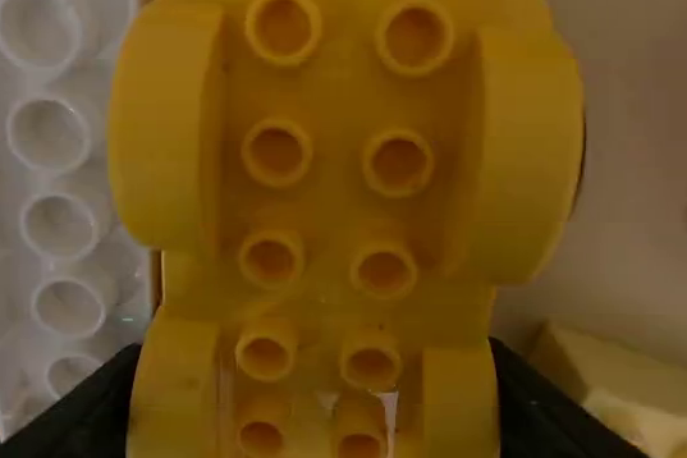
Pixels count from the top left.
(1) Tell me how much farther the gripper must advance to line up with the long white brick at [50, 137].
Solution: approx. 0.3 inches
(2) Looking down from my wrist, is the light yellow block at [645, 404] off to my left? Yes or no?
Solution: no
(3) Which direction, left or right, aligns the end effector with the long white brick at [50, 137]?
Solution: left
